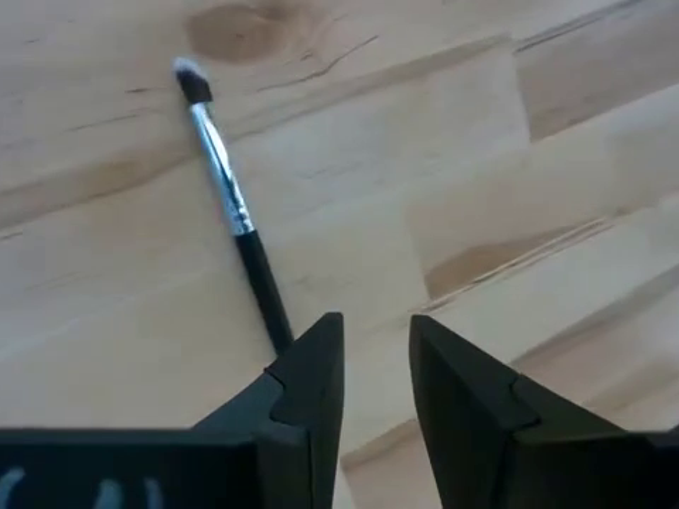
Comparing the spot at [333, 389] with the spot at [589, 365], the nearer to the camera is the spot at [333, 389].
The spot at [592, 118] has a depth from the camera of 197 mm.
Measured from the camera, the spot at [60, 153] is 132 mm away.
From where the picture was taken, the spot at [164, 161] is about 142 mm away.
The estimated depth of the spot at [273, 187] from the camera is 155 mm.
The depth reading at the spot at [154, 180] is 142 mm.
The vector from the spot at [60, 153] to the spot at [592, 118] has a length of 203 mm.
